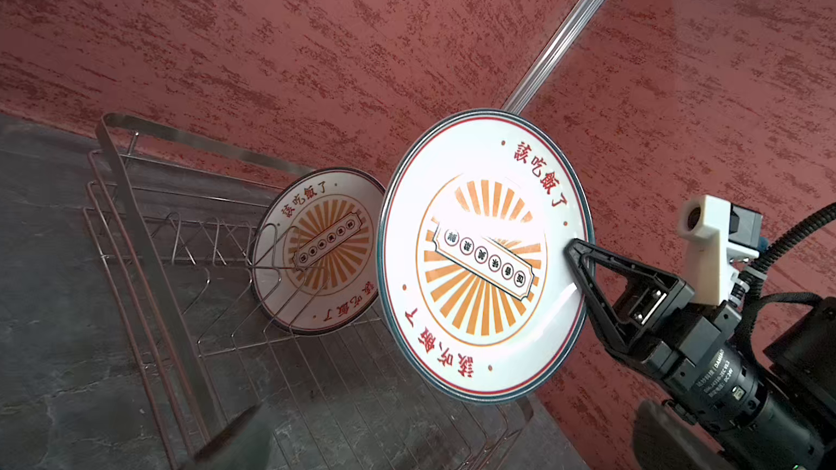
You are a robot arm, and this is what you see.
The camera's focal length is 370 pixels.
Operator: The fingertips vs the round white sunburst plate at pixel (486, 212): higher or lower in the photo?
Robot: lower
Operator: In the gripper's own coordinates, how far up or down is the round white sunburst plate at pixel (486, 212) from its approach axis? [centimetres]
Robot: down 2.6
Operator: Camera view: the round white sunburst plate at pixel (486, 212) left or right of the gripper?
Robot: right
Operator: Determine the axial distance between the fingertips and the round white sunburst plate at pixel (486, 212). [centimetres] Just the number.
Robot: 16.7
